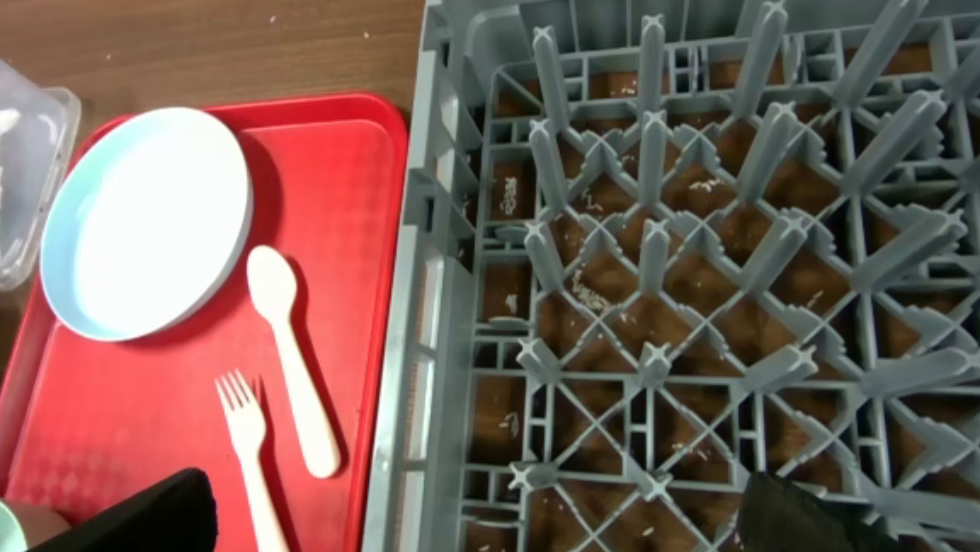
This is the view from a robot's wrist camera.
### To slide the red tray at 106,418 to the nearest side edge of the photo, which way should it move, right or left?
left

### Where should a robot be, right or left of the red tray at 106,418, to pull it away from the side edge of the picture it's nearest?
right

